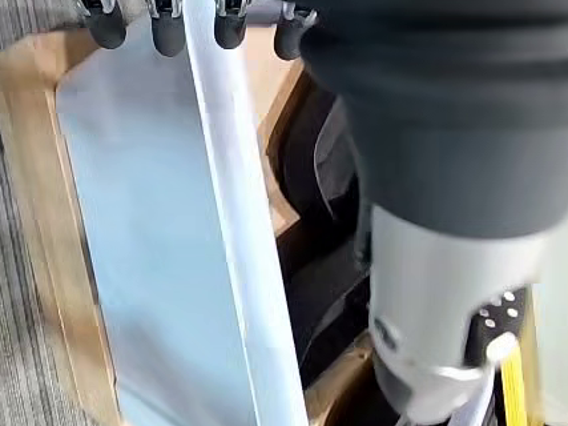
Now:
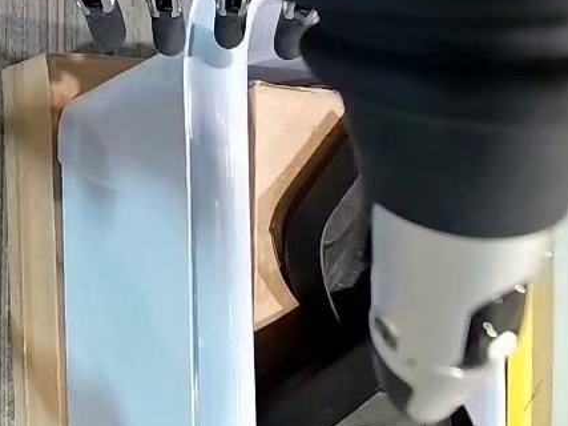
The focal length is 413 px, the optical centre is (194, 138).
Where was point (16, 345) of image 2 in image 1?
[49, 314]
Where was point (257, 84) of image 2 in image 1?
hidden
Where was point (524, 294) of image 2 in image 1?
on the gripper
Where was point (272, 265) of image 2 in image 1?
[272, 186]
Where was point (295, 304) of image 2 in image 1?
[297, 217]
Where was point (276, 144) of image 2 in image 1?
[260, 79]
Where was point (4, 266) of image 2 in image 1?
[23, 246]
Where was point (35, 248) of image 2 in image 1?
[51, 221]
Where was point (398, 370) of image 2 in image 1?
on the gripper
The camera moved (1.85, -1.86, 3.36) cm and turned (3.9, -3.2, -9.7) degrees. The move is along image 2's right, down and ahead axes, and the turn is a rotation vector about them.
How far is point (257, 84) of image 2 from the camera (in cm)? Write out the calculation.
In image 1: hidden, so can't triangulate
Estimated depth ≈ 30.4 cm
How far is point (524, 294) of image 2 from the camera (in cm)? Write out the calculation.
In image 1: it moves with the camera, so can't triangulate
Estimated depth ≈ 6.5 cm
